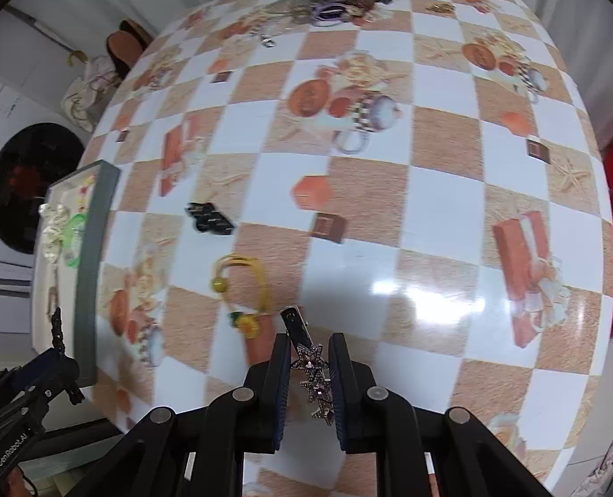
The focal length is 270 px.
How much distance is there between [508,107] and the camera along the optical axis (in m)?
0.181

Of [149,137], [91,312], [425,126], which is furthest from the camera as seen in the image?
[149,137]

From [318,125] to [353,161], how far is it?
2.01 inches

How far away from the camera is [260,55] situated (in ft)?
0.899

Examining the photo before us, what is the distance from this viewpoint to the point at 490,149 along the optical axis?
0.180 m

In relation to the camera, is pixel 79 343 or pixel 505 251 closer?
pixel 505 251

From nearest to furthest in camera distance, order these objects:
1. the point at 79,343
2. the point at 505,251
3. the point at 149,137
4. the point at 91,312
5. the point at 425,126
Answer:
the point at 505,251, the point at 425,126, the point at 79,343, the point at 91,312, the point at 149,137

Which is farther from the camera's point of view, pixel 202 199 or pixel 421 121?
pixel 202 199

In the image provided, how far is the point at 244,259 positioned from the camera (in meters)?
0.213

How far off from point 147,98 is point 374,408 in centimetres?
46.9

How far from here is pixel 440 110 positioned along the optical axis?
0.198 meters

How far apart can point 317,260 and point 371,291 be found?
0.149ft

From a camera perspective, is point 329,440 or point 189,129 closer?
point 329,440

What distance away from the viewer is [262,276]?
0.207 metres

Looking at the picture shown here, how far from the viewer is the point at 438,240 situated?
17.8 cm

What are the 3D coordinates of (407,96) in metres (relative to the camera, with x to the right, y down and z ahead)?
(0.091, -0.141, 0.209)

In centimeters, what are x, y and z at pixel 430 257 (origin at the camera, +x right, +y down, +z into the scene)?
(8.7, 0.5, 17.8)

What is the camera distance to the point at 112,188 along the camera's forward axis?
28.8 centimetres

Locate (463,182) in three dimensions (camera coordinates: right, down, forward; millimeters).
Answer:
(120, -53, 181)

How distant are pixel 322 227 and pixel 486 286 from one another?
0.130 metres

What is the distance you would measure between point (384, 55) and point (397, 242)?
0.684 ft

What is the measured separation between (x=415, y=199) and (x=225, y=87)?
0.829ft

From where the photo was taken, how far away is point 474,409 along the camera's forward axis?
5.61 inches
